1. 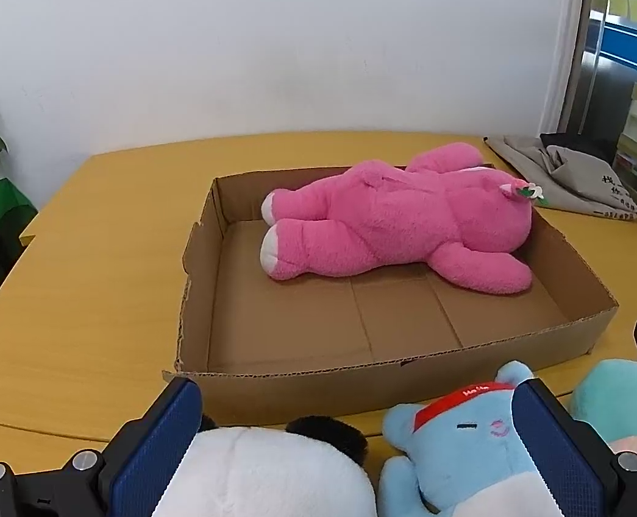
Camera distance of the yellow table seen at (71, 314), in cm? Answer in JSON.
{"answer_cm": 42.4}
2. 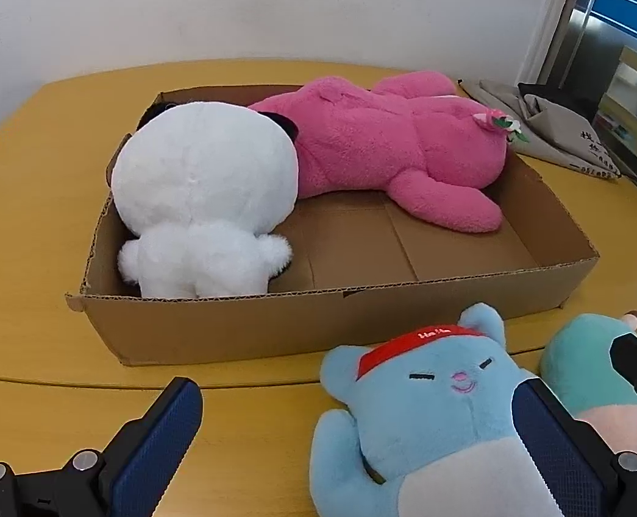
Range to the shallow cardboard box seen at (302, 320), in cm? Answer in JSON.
{"answer_cm": 24.7}
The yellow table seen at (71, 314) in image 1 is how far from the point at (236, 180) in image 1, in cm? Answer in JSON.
{"answer_cm": 30.2}
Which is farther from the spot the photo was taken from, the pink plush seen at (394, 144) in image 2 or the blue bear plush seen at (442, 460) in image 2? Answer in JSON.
{"answer": "pink plush"}
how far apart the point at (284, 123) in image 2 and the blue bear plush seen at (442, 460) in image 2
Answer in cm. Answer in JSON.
{"answer_cm": 30.0}
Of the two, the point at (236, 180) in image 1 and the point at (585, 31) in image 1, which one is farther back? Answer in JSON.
{"answer": "point at (585, 31) in image 1"}
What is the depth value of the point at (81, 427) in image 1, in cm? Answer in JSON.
{"answer_cm": 30.1}
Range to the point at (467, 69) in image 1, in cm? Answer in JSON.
{"answer_cm": 83.5}
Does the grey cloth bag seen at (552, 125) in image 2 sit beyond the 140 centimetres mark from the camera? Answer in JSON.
{"answer": false}
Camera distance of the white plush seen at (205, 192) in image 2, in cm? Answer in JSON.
{"answer_cm": 25.1}
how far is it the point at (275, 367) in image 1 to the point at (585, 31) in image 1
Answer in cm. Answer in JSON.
{"answer_cm": 115.6}
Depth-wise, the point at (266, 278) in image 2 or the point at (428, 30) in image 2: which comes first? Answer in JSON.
{"answer": "point at (266, 278) in image 2"}
